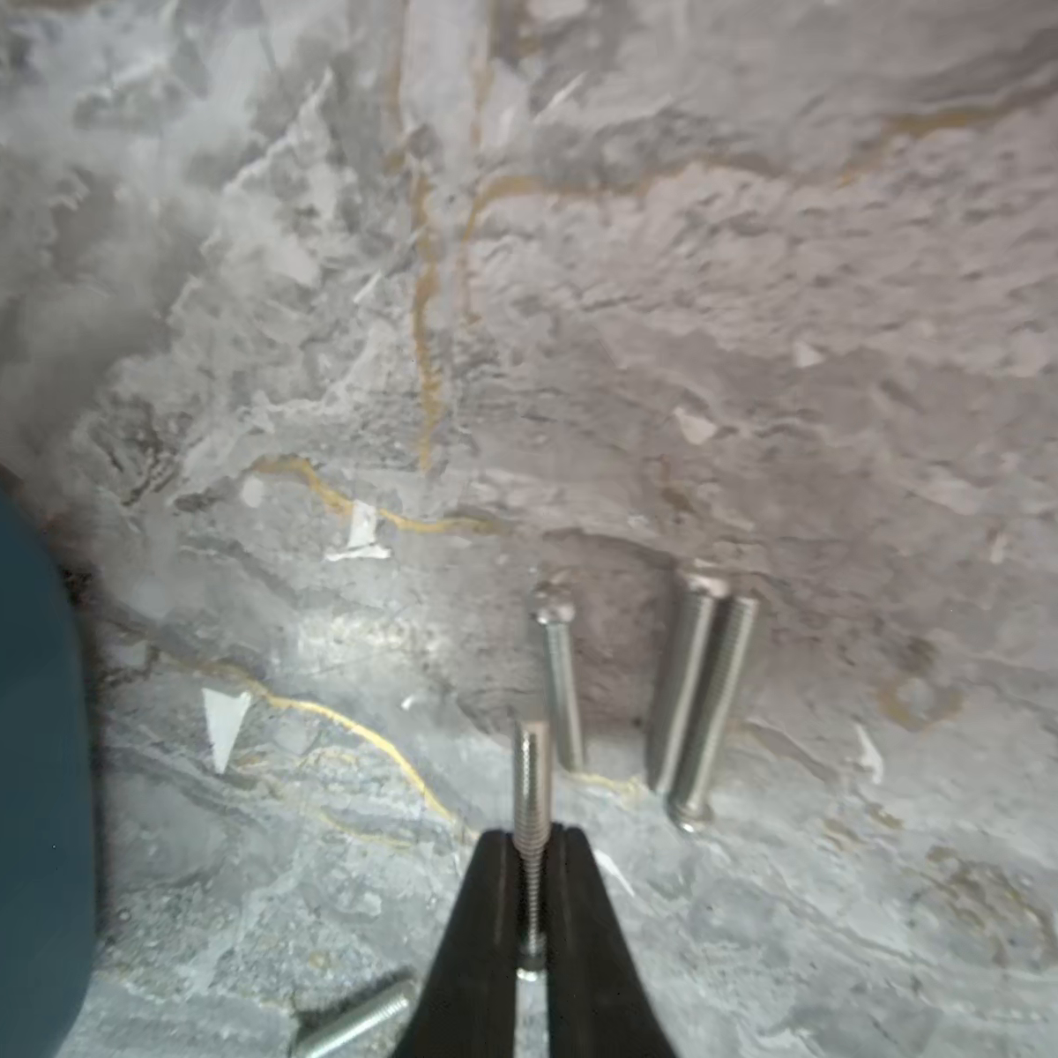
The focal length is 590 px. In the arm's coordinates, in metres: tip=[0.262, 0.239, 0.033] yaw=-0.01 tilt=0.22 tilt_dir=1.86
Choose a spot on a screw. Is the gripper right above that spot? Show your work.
Screw: at (685, 806)
Going straight down, the gripper lands at: (551, 775)
Offset right in the picture ≈ 0.025 m
Offset up in the picture ≈ -0.001 m
Picture right, in the arm's axes = (cos(yaw), sin(yaw)) = (cos(-0.01), sin(-0.01)) = (1.000, -0.010)
Picture up, in the arm's axes = (-sin(yaw), cos(yaw)) = (0.010, 1.000)
Move = offset right · picture right + offset up · picture up = 0.025 · (1.000, -0.010) + (-0.001) · (0.010, 1.000) = (0.025, -0.001) m
Target = tip + move = (0.262, 0.239) + (0.025, -0.001) = (0.287, 0.238) m
Length of the move = √(0.025² + (-0.001)²) = 0.025 m
Lined up (within 0.02 m)? 0.025 ≥ 0.02, so no
